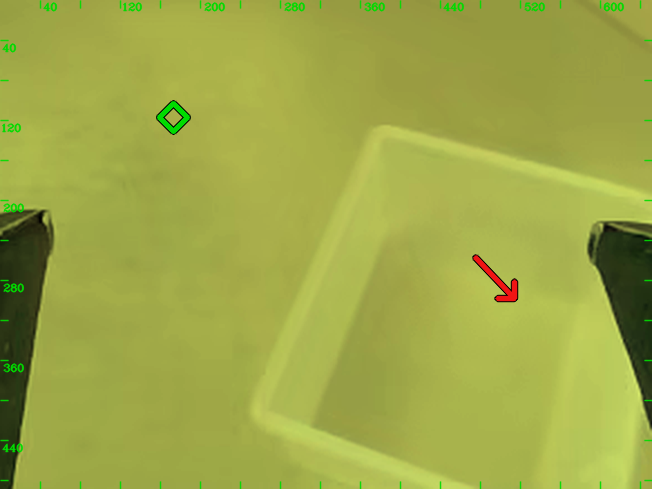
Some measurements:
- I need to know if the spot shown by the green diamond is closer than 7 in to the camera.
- Nope
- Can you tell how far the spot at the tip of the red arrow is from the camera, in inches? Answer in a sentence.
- I'd say 11.2 in.
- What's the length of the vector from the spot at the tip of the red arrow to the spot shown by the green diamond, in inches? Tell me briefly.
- Somewhere around 5.2 in.
